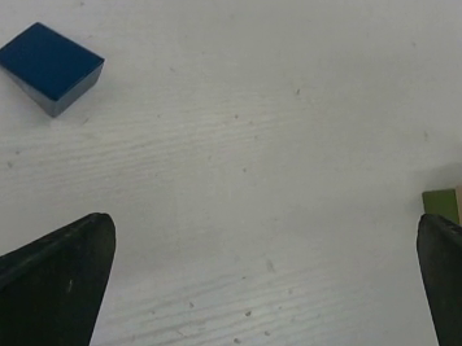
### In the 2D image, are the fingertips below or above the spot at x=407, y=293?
above

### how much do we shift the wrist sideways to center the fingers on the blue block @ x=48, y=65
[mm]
left: 100 millimetres

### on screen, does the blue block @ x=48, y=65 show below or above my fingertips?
above

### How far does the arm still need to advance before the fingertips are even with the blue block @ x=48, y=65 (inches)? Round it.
4 inches

